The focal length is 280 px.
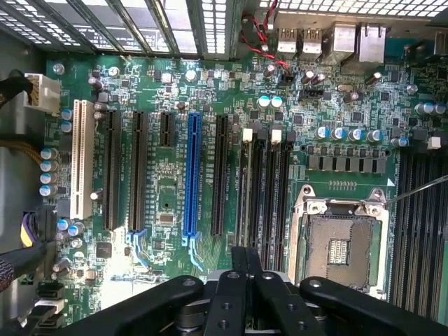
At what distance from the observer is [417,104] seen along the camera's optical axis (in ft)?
0.69

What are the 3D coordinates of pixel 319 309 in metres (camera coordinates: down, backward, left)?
(0.048, -0.095, -0.033)

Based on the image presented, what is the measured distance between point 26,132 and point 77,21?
91mm

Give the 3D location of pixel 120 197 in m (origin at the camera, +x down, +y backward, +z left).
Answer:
(0.020, -0.211, 0.079)

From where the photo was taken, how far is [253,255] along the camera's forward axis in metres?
0.14

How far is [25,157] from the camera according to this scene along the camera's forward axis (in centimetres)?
19.6

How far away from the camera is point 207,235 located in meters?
0.21

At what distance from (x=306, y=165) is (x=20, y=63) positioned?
21.8 centimetres

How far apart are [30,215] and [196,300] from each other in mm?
150

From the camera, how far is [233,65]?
0.685ft

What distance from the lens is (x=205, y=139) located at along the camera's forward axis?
21.1cm

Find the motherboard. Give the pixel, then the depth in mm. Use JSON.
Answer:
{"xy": [209, 92], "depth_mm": 209}

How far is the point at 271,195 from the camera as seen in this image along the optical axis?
0.692 ft

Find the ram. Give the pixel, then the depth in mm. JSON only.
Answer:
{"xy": [270, 203], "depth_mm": 211}

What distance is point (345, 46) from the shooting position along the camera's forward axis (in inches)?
7.15

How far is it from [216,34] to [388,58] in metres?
0.14
